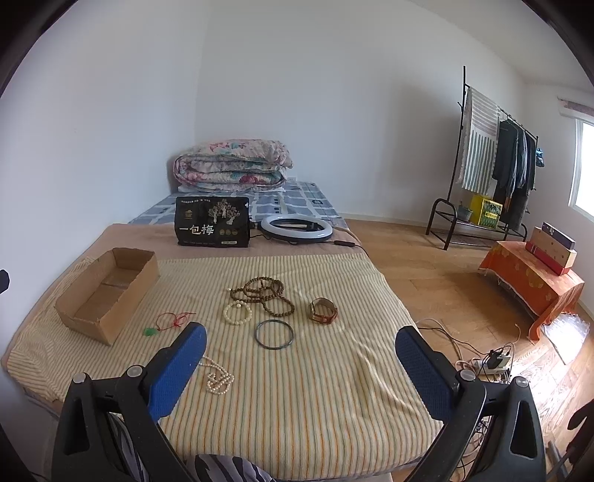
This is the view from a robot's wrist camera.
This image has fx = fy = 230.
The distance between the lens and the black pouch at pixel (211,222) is 0.64 meters.
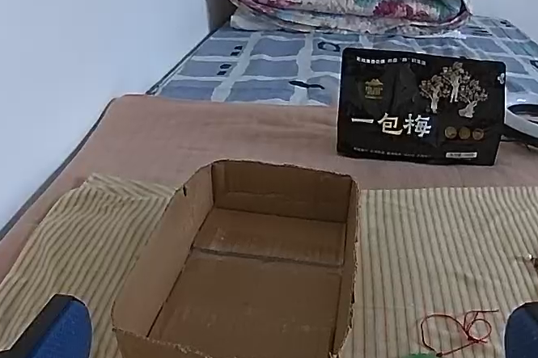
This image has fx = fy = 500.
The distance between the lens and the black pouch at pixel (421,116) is 0.67 meters.
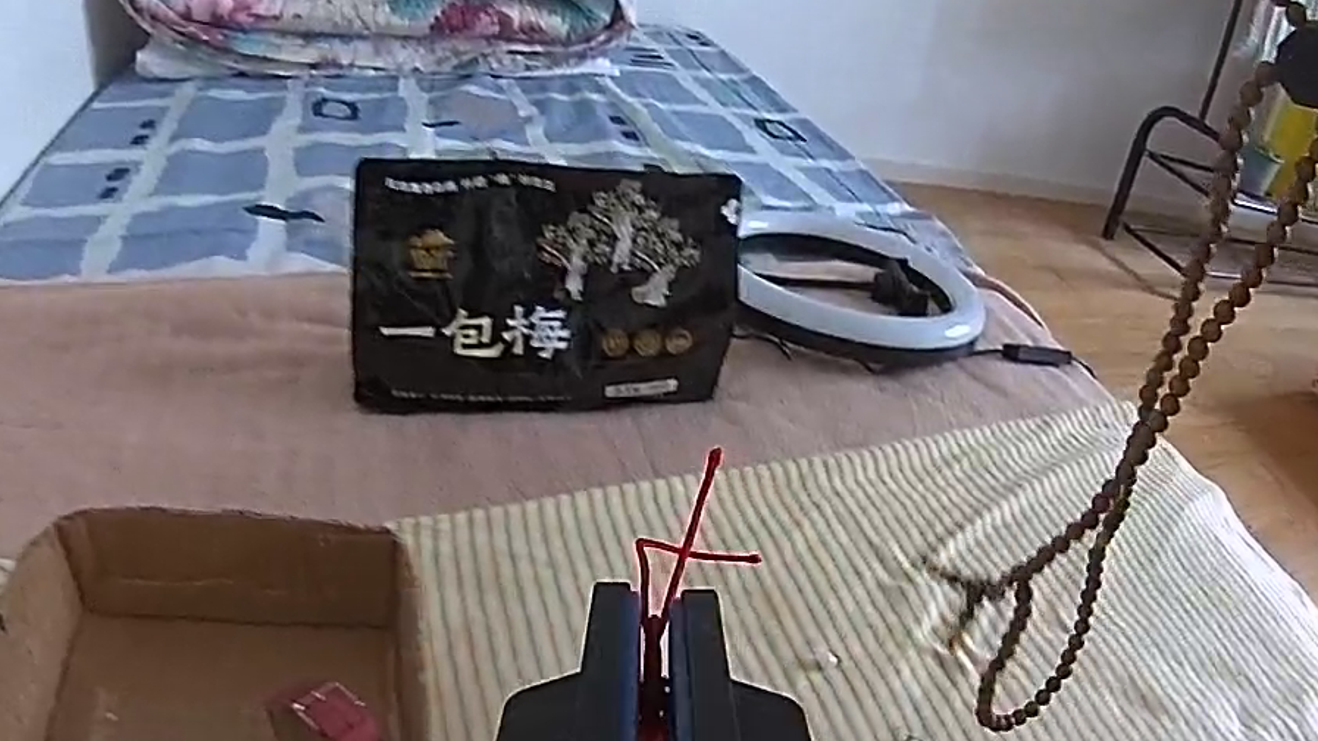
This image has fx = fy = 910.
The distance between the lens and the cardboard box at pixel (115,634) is 0.35 meters.
